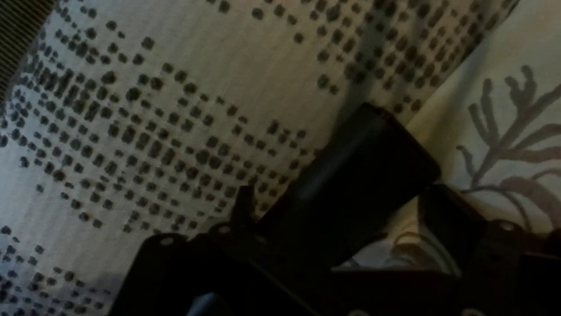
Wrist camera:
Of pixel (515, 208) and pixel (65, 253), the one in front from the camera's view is pixel (515, 208).
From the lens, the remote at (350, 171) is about fourteen centimetres away.
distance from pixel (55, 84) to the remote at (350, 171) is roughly fourteen centimetres
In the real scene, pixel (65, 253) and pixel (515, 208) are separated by twenty-one centimetres, point to point.
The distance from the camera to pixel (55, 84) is fifteen centimetres.
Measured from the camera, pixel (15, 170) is sixteen centimetres away.
